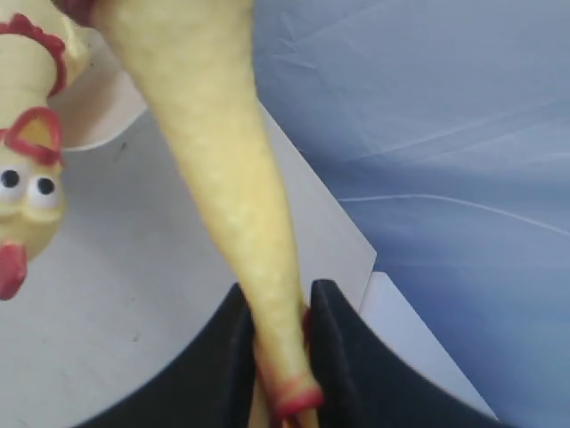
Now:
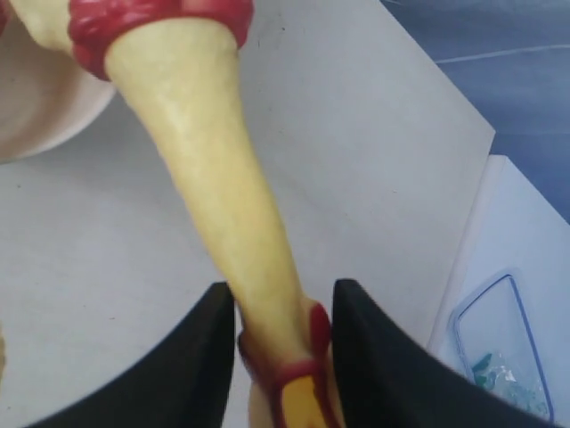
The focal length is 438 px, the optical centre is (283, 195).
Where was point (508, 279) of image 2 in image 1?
hidden
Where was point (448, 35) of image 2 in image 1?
[343, 179]
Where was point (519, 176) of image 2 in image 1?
[397, 293]
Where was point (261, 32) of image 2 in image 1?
hidden
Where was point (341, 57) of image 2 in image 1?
hidden
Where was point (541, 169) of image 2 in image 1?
[420, 300]
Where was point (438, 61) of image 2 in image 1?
[337, 200]
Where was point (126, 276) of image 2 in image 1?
[67, 306]
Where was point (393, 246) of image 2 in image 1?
hidden
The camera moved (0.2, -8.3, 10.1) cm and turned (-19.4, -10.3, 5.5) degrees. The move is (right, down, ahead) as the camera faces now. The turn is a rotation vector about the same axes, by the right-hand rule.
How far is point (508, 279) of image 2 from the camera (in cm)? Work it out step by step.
Same point in image 1: hidden, so can't triangulate
Estimated depth: about 62.7 cm
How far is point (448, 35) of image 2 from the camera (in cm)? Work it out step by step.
Same point in image 1: (343, 179)
Lens distortion: small
With the camera's turn undone = (343, 179) rotated by (19.4, 10.3, -5.5) degrees = (425, 7)
Disparity in y = 7 - 35 = -28 px
Pixels from centre = 7 - 195 = -188 px
Depth = (focal length * move down - pixels from centre * move ahead) / disparity = (438 * (-8.3) - (-188) * 10.1) / (-28) = (-3635.4 - (-1898.8)) / (-28) = -1736.6 / (-28) = 62.0 cm
